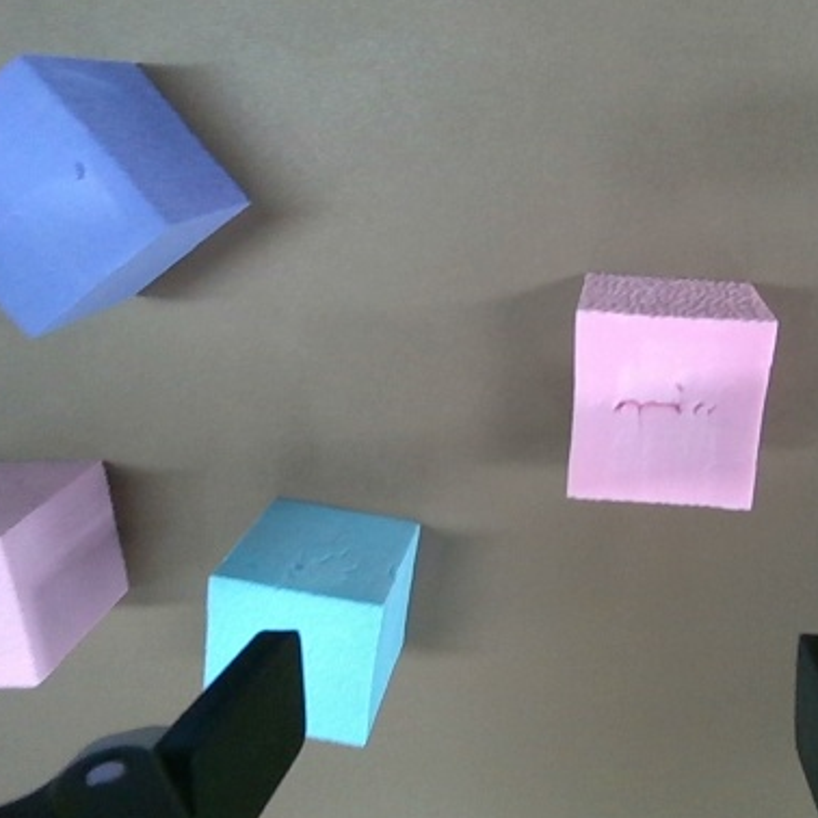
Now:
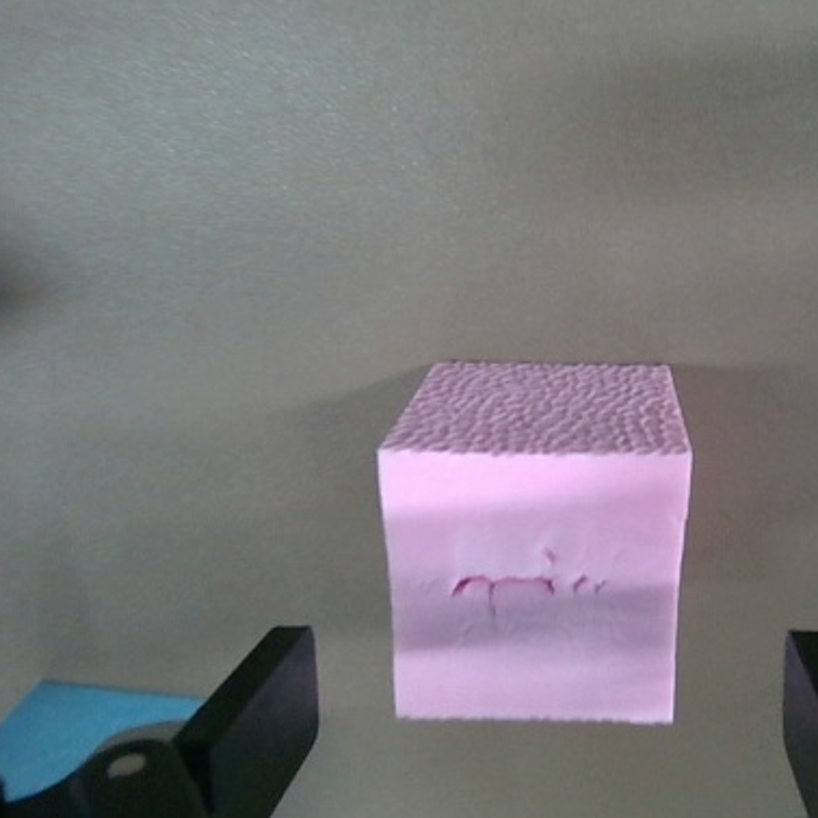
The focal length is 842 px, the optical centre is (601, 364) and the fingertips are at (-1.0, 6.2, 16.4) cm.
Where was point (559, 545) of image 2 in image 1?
[687, 381]
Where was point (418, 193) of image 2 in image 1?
[582, 154]
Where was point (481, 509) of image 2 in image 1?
[639, 353]
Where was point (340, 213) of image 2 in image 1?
[528, 164]
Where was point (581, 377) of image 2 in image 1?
[691, 285]
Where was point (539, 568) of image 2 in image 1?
[672, 396]
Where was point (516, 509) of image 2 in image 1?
[662, 354]
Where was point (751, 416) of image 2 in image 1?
[807, 323]
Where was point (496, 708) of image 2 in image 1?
[635, 493]
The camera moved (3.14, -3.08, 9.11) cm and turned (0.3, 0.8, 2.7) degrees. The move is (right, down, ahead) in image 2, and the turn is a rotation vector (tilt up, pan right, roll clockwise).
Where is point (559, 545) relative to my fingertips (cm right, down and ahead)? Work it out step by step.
In image 1: (687, 381)
Lens distortion: small
With the camera's turn undone = (687, 381) rotated by (-0.3, -0.8, -2.7) degrees = (676, 382)
Shift in y = 382 - 545 = -163 px
Pixels from centre = 382 - 364 = 18 px
Depth = (focal length * move down - pixels from centre * move ahead) / shift = (842 * (-3.08) - 18 * 9.11) / (-163) = (-2593.36 - 163.98) / (-163) = -2757.34 / (-163) = 16.9 cm
Right of the camera = (x - centre x) * depth / focal length = (559 - 601) * 16.9 / 842 = -0.8 cm
Down from the camera = (y - centre y) * depth / focal length = (545 - 364) * 16.9 / 842 = 3.6 cm
From the fingertips = (right, down, depth) - fingertips = (-0.8, 3.6, 16.9) - (-1.0, 6.2, 16.4) = (0.2, -2.6, 0.5) cm
Would closing now pinch that exact spot? no
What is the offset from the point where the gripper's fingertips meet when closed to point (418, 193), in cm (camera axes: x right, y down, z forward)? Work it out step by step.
In image 1: (582, 154)
Lens distortion: small
With the camera's turn undone = (582, 154) rotated by (-0.3, -0.8, -2.7) degrees = (561, 160)
Shift in x = 561 - 418 = 143 px
Pixels from centre = 561 - 601 = -40 px
Depth = (focal length * move right - pixels from centre * move ahead) / shift = (842 * 3.14 - (-40) * 9.11) / 143 = (2643.88 - (-364.4)) / 143 = 3008.28 / 143 = 21.0 cm
Right of the camera = (x - centre x) * depth / focal length = (418 - 601) * 21.0 / 842 = -4.6 cm
Down from the camera = (y - centre y) * depth / focal length = (193 - 364) * 21.0 / 842 = -4.3 cm
From the fingertips = (right, down, depth) - fingertips = (-4.6, -4.3, 21.0) - (-1.0, 6.2, 16.4) = (-3.6, -10.5, 4.6) cm
Would closing now pinch that exact spot? no
